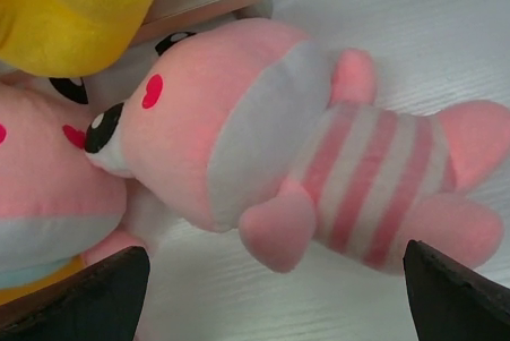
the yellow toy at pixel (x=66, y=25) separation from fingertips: 4.6 in
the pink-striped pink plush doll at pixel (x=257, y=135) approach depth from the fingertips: 2.3 in
